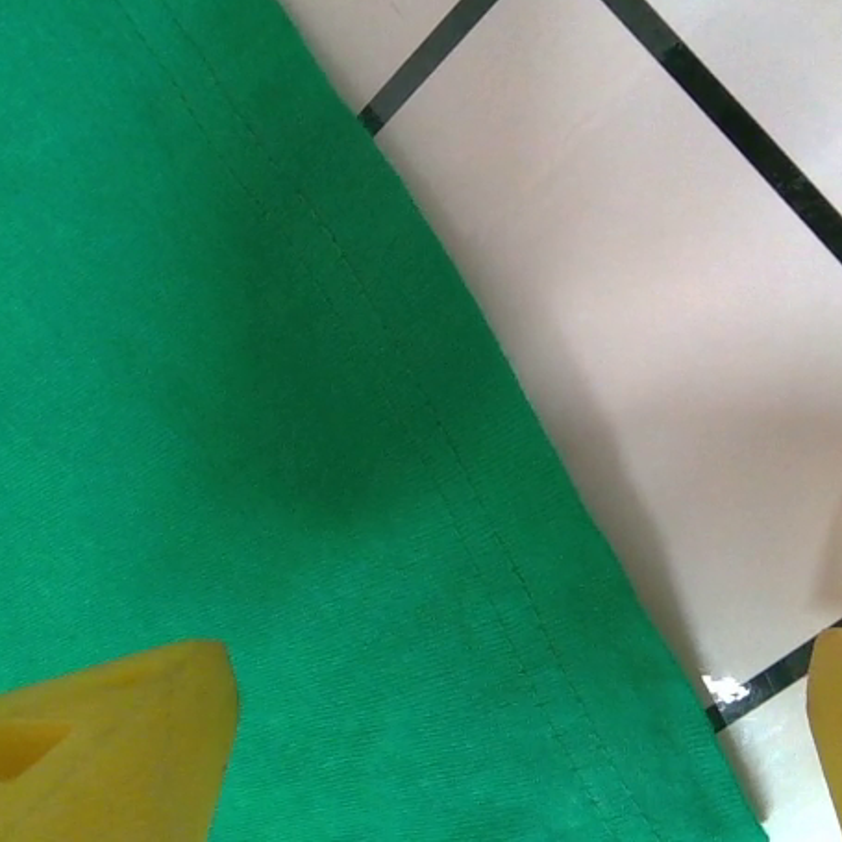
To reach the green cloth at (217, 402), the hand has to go left.
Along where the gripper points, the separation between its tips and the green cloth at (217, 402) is 4 cm.
